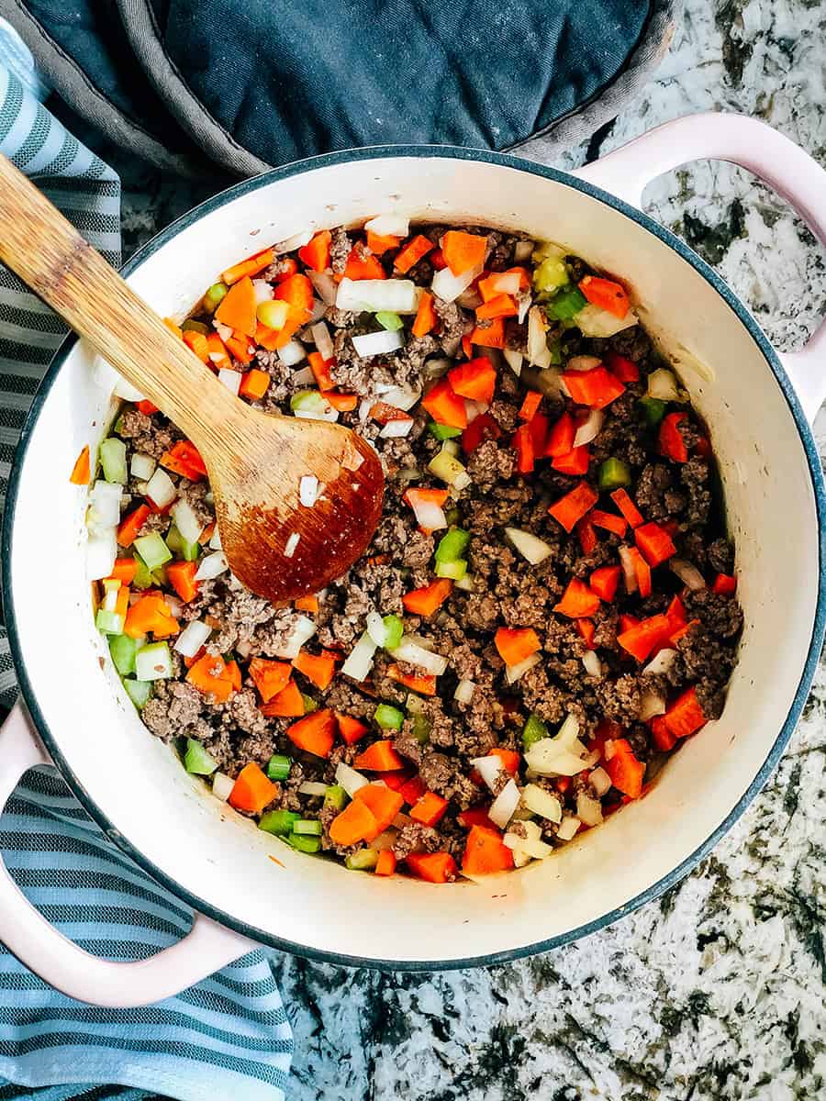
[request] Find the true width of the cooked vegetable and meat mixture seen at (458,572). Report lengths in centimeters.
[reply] Around 22.6 centimeters.
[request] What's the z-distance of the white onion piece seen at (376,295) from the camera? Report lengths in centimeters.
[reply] Around 56.6 centimeters.
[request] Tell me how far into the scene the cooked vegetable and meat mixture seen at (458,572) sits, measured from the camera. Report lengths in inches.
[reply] Around 23.2 inches.
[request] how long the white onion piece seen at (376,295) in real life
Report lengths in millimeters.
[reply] Around 27 millimeters.
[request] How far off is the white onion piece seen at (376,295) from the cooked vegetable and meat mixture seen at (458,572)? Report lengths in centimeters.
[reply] Around 10.2 centimeters.
